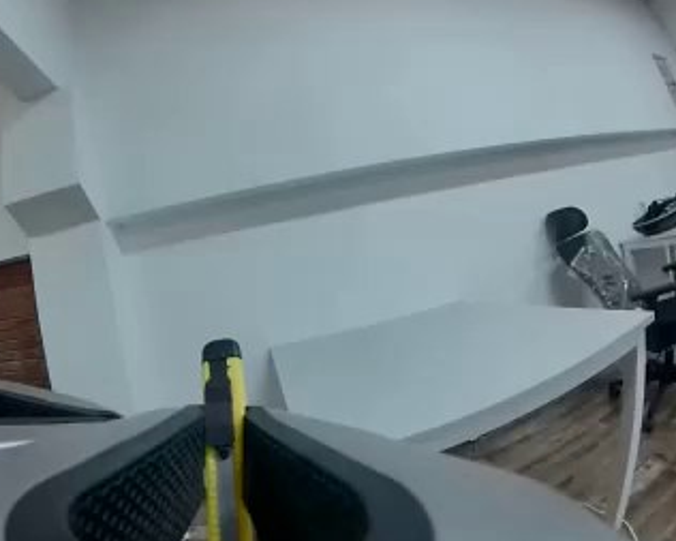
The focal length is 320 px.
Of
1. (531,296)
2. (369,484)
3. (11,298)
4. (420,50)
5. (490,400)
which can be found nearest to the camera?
(369,484)

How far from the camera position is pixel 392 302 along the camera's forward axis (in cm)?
165.6

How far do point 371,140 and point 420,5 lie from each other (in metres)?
1.037

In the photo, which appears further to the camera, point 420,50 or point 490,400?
point 420,50

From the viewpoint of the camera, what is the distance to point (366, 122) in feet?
4.899

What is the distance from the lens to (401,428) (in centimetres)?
60.2

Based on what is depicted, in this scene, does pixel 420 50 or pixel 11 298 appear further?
pixel 420 50

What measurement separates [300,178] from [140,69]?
0.987 m

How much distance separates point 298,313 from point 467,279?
931 millimetres

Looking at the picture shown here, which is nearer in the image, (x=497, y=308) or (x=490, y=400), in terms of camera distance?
(x=490, y=400)

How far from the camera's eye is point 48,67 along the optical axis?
839mm

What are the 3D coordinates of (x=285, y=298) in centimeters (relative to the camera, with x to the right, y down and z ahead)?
(-24.2, 13.3, 151.0)

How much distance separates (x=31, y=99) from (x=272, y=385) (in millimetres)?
1791

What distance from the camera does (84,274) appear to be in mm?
1084

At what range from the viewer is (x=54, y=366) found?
1.031 m

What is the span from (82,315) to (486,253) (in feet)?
6.747

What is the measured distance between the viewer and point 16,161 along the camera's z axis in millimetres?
874

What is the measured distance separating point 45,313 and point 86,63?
1310 millimetres

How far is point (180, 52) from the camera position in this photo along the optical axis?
125.6 cm

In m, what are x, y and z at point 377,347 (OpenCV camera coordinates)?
(0.149, 0.279, 1.204)

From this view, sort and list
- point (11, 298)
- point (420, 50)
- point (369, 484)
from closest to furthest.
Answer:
point (369, 484), point (11, 298), point (420, 50)

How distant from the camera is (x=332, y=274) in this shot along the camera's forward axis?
1.576m

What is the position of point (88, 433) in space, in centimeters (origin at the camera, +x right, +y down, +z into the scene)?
(-6.5, 4.8, 6.6)
